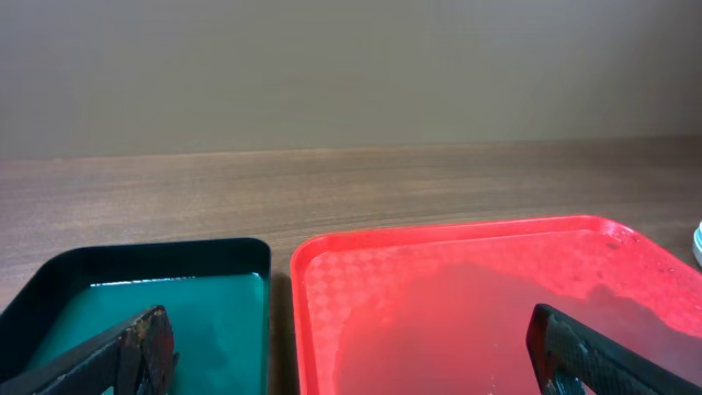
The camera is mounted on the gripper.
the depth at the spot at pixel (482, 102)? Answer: roughly 64.6cm
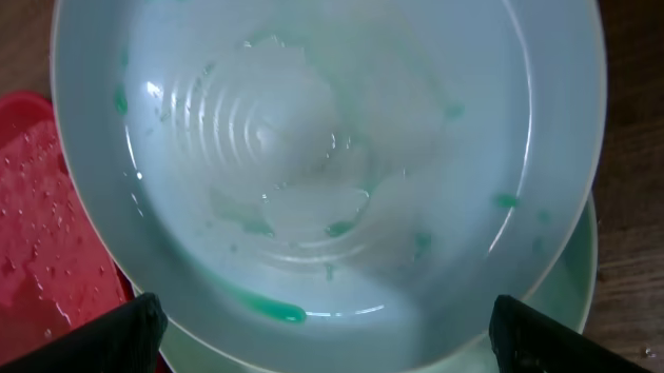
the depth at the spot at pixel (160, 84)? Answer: roughly 14.1cm
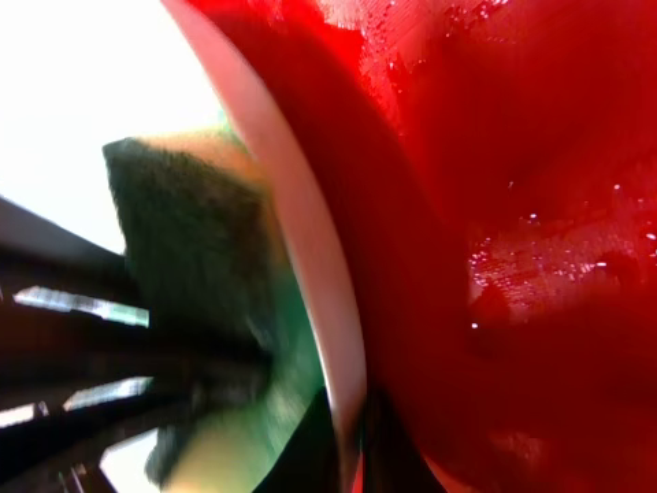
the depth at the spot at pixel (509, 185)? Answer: roughly 6.5cm
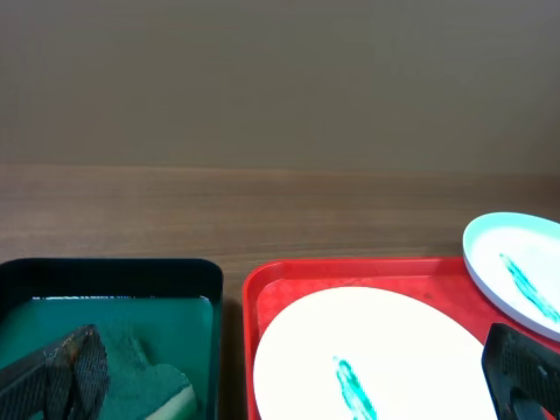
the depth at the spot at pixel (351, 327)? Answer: roughly 32.7cm
